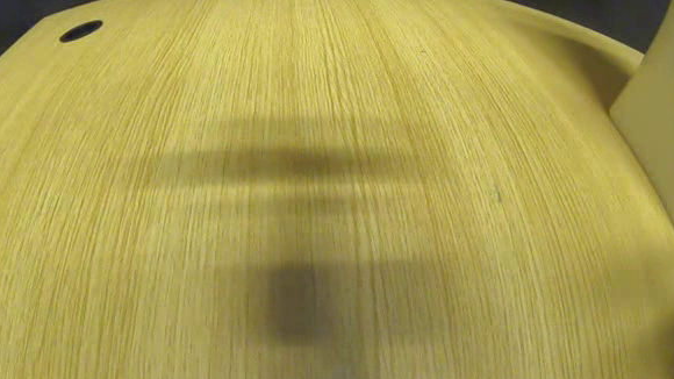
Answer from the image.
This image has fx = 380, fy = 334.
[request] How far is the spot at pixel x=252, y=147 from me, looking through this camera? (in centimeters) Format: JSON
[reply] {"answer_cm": 23.6}
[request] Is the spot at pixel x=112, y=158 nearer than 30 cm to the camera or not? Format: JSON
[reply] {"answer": true}
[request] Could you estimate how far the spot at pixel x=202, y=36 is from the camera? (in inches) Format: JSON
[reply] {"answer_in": 13.3}
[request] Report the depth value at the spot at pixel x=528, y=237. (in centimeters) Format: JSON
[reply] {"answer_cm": 21.1}
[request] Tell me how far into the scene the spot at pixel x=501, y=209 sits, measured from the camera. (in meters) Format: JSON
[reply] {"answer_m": 0.222}
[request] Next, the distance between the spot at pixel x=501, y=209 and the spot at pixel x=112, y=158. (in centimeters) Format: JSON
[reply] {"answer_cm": 26.3}
